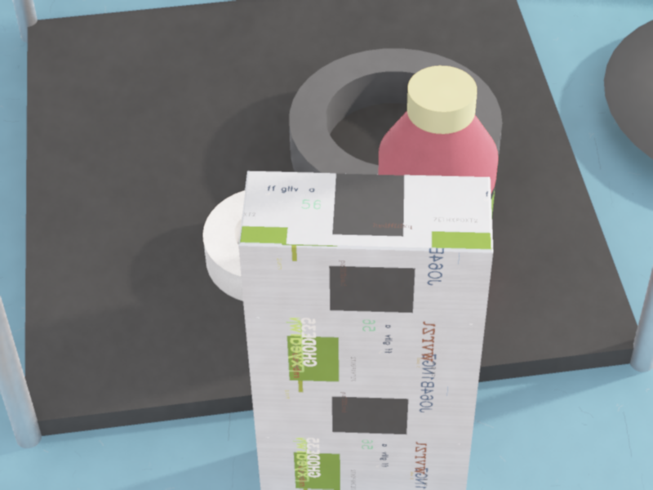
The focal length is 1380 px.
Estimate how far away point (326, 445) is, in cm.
58.3
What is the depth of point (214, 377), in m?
0.66
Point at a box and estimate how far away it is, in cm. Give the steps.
Location: (365, 327)
Edges: (246, 330), (483, 330)
Size in pixels = 483 - 246 = 237 px
Actual size ~ 9.0 cm
Distance = focal length * actual size / size in pixels = 1380 * 9.0 / 237 = 52.4 cm
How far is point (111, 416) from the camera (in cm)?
65.4
